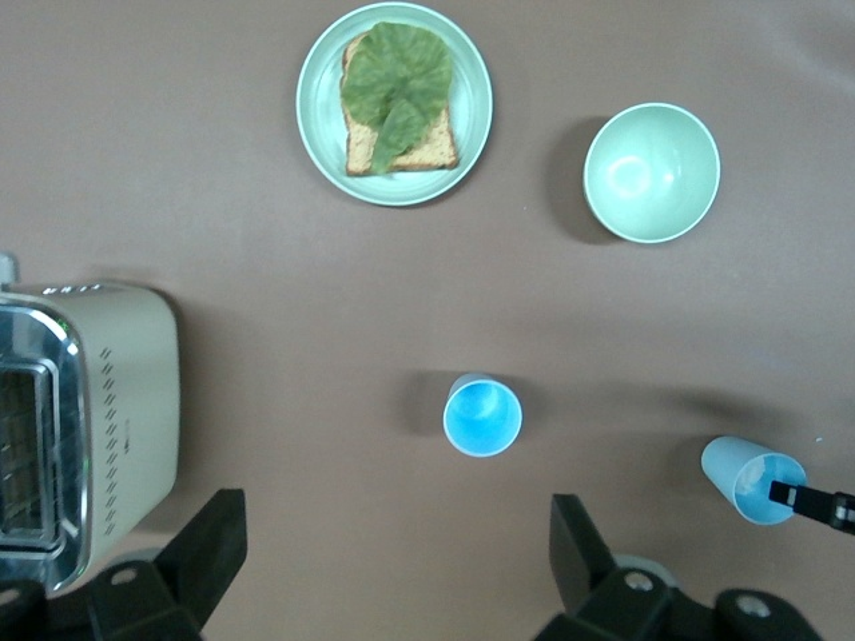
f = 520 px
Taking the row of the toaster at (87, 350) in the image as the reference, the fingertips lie below it.
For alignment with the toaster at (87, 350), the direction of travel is left.
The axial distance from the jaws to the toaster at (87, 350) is 0.248 meters.
